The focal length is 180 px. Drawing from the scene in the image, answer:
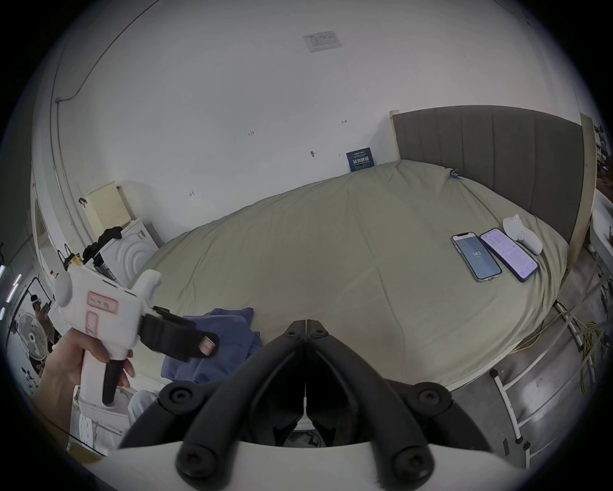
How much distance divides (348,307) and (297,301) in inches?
4.24

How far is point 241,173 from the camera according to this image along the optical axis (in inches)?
46.28

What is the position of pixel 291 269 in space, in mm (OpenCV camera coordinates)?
(-37, 59, 453)

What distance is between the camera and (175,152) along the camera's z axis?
41.10 inches

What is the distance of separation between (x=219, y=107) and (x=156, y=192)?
2.989 feet

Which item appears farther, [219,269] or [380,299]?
[219,269]

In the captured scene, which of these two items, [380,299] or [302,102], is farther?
[302,102]

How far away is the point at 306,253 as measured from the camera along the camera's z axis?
19.15 inches

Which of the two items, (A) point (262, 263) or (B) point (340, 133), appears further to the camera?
(B) point (340, 133)

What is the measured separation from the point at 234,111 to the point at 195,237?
0.878 metres

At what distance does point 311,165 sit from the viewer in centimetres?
116.4

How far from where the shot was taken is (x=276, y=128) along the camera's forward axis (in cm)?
102.6

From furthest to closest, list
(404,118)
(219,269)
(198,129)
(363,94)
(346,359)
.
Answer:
(198,129)
(363,94)
(404,118)
(219,269)
(346,359)

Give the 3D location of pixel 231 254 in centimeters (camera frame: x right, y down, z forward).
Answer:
(-27.4, 3.2, 62.9)

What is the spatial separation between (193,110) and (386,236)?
57.57 inches

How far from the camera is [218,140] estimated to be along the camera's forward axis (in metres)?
1.038

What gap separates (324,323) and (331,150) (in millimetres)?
1130

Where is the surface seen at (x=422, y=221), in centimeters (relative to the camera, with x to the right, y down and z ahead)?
(31.5, -6.5, 42.6)

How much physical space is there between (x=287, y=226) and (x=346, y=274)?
357 mm

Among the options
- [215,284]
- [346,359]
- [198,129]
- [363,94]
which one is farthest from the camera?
[198,129]

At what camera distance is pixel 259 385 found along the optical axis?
53 millimetres

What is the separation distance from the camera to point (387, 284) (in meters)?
0.323

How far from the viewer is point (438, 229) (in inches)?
15.00
